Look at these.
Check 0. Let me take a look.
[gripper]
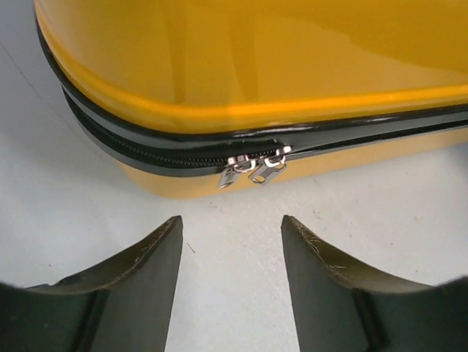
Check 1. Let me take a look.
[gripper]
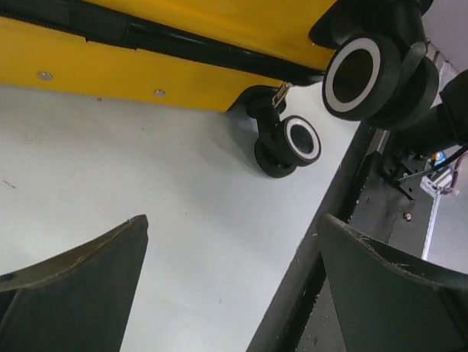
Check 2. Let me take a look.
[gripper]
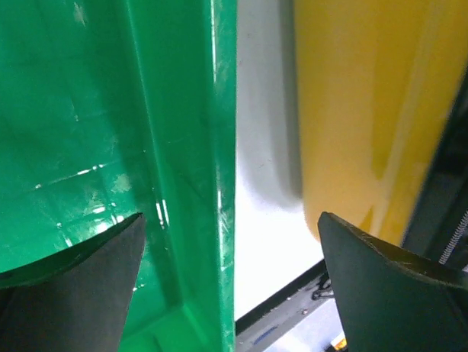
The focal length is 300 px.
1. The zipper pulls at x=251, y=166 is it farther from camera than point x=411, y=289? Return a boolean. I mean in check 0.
true
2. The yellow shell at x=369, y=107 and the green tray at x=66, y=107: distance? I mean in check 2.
5.4 in
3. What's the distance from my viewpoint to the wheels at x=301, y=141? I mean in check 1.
11.8 in
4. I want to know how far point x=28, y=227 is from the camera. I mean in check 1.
8.5 in
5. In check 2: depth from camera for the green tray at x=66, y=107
5.0 in
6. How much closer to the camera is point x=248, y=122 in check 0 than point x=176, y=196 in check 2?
1.2 in
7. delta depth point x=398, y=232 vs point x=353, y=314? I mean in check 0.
8.8 in
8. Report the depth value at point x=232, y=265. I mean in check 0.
9.8 in
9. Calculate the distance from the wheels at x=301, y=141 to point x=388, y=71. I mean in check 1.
5.1 in
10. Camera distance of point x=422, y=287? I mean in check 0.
2.5 in
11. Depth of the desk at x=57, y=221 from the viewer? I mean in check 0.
9.2 in
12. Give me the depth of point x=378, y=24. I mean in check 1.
7.7 in
